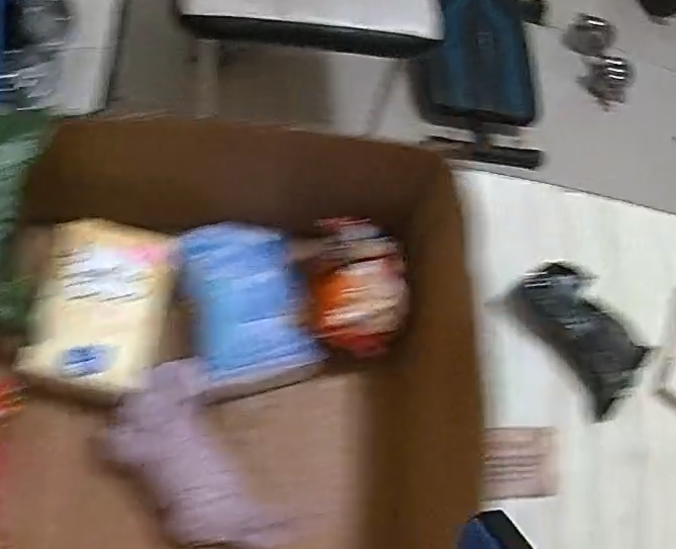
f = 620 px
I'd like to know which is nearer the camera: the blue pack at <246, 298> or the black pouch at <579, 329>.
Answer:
the blue pack
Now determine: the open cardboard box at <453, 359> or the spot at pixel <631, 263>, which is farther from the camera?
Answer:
the spot at pixel <631, 263>
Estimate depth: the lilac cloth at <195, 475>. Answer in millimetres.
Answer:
304 millimeters
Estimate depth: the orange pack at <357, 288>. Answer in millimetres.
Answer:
356 millimeters
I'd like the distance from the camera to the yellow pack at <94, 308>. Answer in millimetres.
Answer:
318 millimeters
